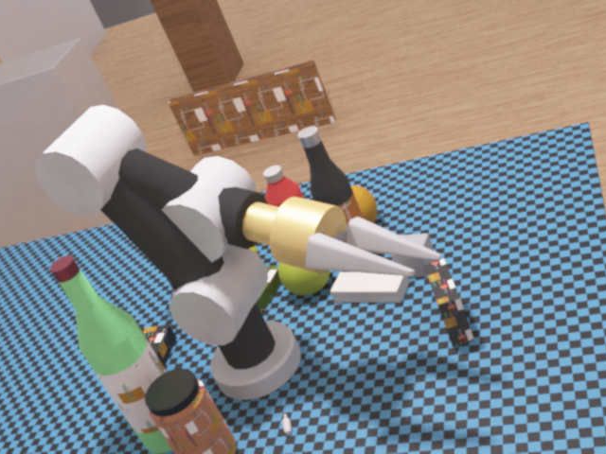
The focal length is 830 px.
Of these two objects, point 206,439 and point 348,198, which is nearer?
point 206,439

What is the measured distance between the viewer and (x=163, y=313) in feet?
4.487

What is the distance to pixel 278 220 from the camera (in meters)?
0.974

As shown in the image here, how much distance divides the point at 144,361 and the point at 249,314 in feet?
0.492

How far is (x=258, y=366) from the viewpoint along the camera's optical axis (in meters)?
1.119

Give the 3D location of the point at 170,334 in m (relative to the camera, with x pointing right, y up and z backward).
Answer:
(-0.205, -0.167, -1.282)

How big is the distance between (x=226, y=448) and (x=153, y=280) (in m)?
0.499

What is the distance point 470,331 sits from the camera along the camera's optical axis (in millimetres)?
1058

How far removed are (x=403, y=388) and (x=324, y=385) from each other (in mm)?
112

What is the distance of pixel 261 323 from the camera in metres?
1.115

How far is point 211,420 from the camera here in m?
1.006

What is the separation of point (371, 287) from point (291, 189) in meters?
0.228

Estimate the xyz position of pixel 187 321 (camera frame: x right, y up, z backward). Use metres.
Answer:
(-0.151, -0.123, -1.076)

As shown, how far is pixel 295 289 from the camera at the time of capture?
123.9 cm

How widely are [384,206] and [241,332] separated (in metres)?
0.410

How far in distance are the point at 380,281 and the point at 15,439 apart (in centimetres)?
59.5

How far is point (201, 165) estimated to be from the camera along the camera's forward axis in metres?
1.074

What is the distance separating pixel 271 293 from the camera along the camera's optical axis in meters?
1.289

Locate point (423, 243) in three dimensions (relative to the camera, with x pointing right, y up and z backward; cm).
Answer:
(17.3, -2.4, -119.4)
